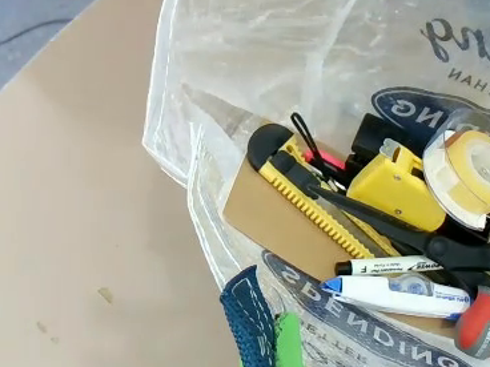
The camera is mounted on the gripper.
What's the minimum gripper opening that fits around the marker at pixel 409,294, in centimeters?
1.6 cm
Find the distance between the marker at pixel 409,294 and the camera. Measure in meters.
0.222 m
